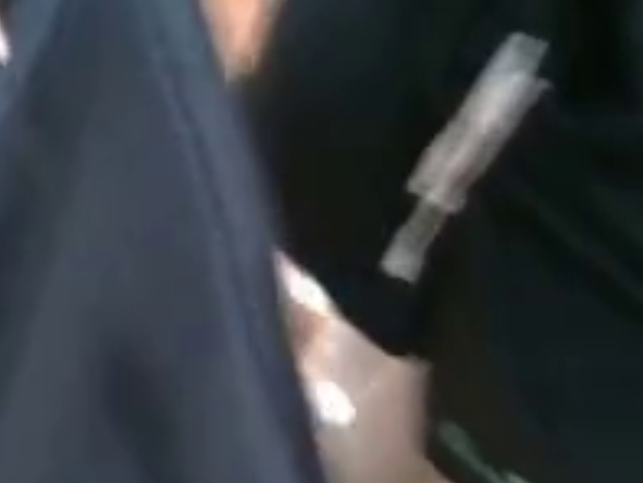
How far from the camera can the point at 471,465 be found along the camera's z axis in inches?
28.59

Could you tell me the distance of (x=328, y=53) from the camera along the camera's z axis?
0.68m

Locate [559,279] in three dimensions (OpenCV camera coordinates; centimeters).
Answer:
(13.5, 2.3, 62.3)

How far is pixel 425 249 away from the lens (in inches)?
26.86

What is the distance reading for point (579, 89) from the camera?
0.58 meters

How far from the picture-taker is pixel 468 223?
0.64 m

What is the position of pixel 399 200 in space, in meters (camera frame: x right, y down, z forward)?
(0.047, -0.024, 0.678)

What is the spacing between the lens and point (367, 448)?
1.29m

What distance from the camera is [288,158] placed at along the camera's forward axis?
2.414ft

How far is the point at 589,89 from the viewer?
0.58 m

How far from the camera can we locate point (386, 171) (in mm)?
675

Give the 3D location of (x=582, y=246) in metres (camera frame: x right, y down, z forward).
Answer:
(0.143, 0.005, 0.608)
